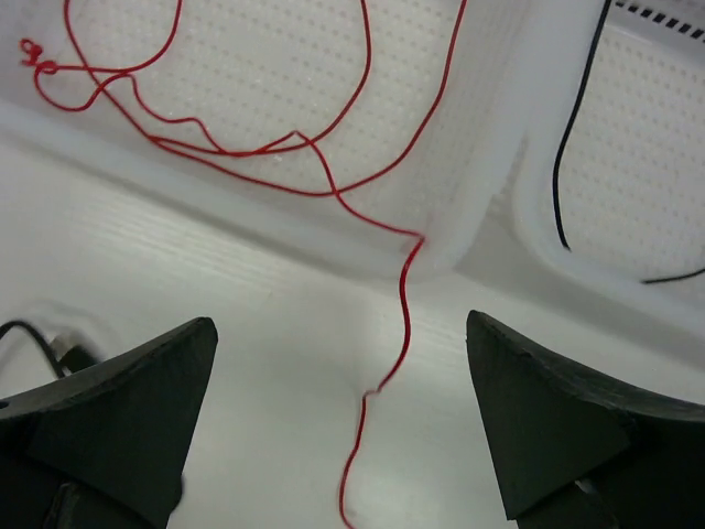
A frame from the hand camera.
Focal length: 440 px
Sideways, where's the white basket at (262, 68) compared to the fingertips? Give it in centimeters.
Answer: left by 6.1 cm
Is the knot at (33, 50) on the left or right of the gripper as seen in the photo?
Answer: left
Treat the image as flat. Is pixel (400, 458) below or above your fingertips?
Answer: below
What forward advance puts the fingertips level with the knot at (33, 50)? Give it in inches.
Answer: about 8.9 in
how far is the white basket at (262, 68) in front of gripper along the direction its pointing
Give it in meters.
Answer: about 0.232 m
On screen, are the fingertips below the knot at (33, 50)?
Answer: yes
